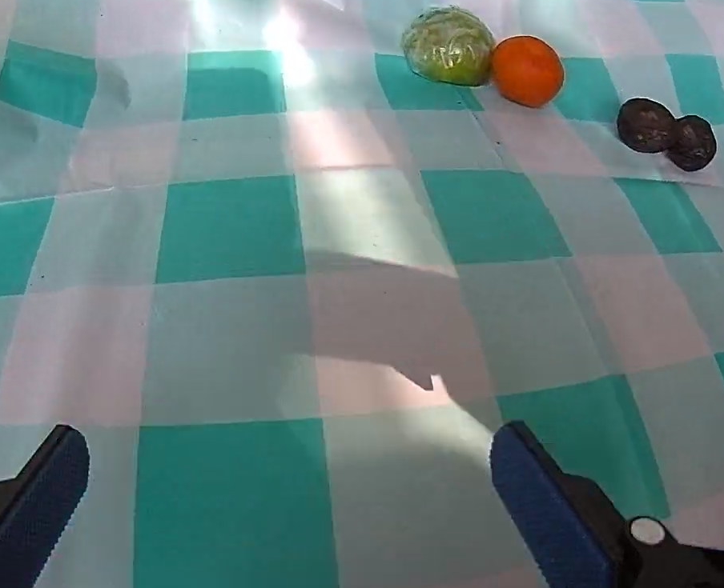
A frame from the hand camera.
**Question:** which is nearer, the wrapped green fruit at (448, 46) or the green-checked tablecloth at (229, 246)
Answer in a sentence.
**Answer:** Depth-wise, of the wrapped green fruit at (448, 46) and the green-checked tablecloth at (229, 246), the nearer is the green-checked tablecloth.

**Question:** What's the camera's distance to the orange at (528, 70), in centimeters? Answer in a sentence.
**Answer:** The distance from the camera to the orange at (528, 70) comes out to 26 cm.

**Question:** I need to know: is the spot at (13, 66) nearer the camera than the spot at (62, 570) is? (yes/no)
**Answer:** no

**Question:** Which of the spot at (199, 124) and the spot at (66, 334) is at the front, depth-wise? Answer in a sentence.
**Answer:** For the spot at (199, 124) versus the spot at (66, 334), closer to the camera is the spot at (66, 334).

**Question:** distance camera the spot at (567, 334)
(Unit: centimeters) Answer in a sentence.
**Answer:** The spot at (567, 334) sits 17 cm from the camera.

**Question:** What depth would a depth sensor at the camera report for the spot at (700, 394), in centimeters? Answer in a sentence.
**Answer:** Relative to the camera, the spot at (700, 394) sits at a depth of 16 cm.

